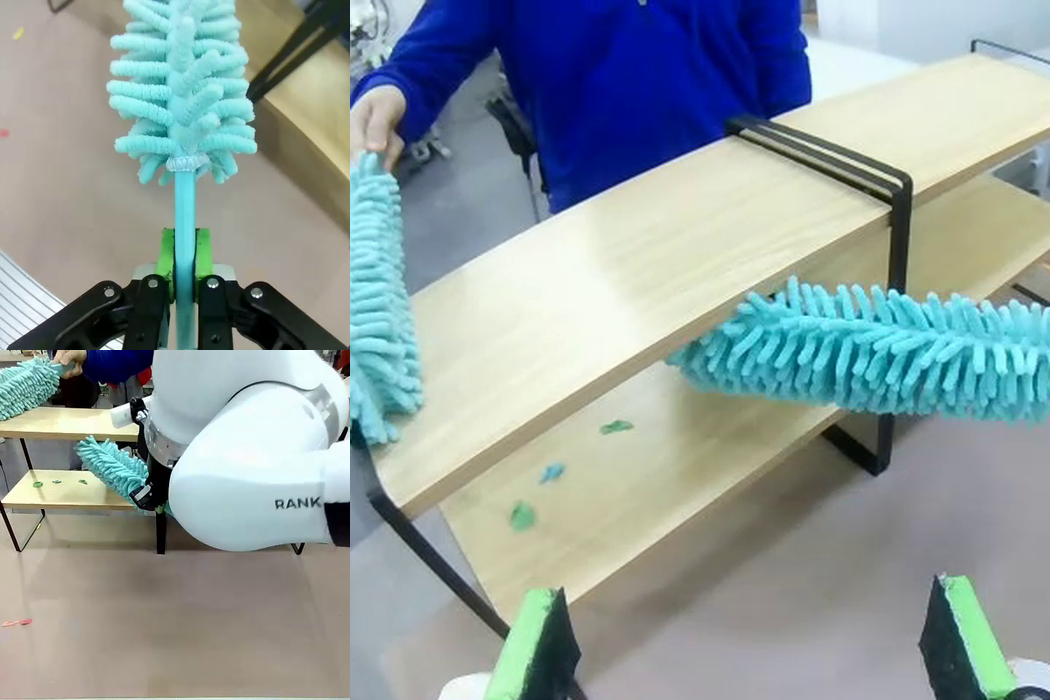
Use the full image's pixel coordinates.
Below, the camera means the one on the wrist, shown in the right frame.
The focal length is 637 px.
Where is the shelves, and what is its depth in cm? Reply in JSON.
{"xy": [717, 239], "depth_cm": 44.1}
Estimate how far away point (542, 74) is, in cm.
67.9
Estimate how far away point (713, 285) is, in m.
0.408
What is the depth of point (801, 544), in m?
0.663
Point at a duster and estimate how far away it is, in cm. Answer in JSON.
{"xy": [894, 351], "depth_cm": 39.1}
